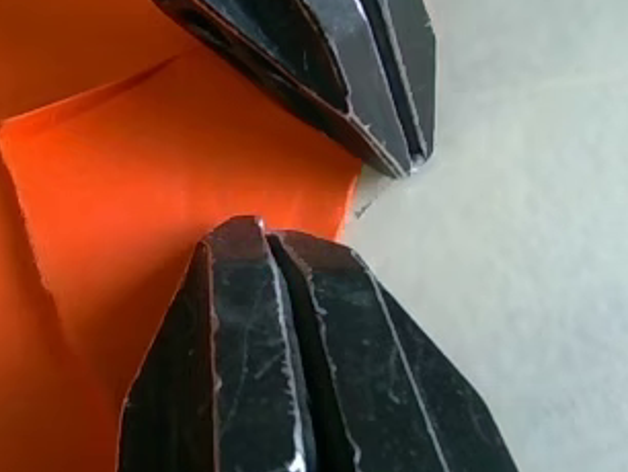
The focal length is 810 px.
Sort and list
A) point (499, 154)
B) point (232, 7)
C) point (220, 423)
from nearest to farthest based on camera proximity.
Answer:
point (220, 423), point (232, 7), point (499, 154)

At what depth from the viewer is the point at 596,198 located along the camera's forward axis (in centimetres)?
11.9

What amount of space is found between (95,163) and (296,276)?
0.04m

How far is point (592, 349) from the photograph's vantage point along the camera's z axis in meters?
0.11

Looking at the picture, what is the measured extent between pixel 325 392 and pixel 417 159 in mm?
53

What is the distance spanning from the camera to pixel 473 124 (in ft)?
0.40

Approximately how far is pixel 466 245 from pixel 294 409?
2.16 inches

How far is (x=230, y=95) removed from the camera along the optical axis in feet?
0.37

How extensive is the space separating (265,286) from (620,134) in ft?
0.23

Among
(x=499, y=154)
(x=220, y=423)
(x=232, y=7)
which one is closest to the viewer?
(x=220, y=423)

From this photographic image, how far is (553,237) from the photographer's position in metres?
0.12

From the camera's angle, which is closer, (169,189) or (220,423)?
(220,423)

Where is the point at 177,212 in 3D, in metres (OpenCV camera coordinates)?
(-0.018, -0.003, 0.103)

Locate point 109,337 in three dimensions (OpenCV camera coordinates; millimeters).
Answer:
(-24, 12, 95)

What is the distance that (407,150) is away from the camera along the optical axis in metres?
0.11

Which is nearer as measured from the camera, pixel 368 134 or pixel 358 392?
pixel 358 392

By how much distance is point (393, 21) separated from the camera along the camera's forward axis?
0.323 ft

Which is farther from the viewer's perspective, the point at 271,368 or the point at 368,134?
the point at 368,134

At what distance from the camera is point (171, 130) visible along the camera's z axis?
0.11 metres

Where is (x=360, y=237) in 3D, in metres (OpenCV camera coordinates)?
(0.006, 0.000, 0.113)

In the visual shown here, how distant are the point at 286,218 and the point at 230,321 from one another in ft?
0.12

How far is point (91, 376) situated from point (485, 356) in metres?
0.05

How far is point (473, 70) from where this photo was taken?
0.408 ft
